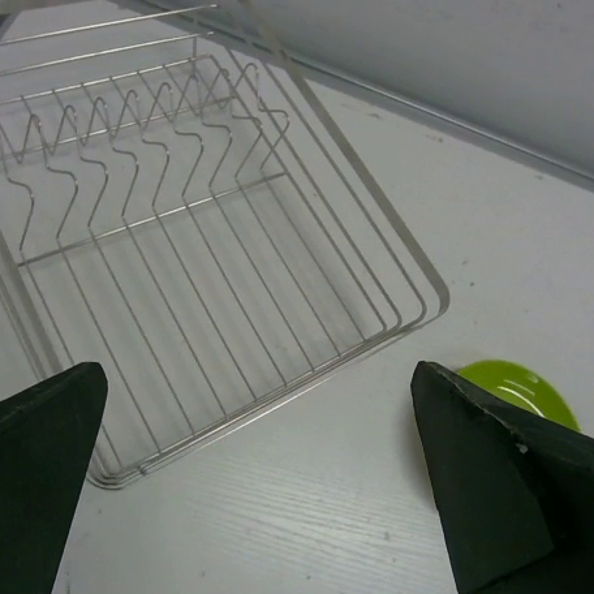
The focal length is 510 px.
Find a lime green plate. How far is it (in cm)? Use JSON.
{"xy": [509, 386], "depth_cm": 48.8}
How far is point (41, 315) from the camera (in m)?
0.425
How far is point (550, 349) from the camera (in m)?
0.545
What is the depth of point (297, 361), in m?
0.466
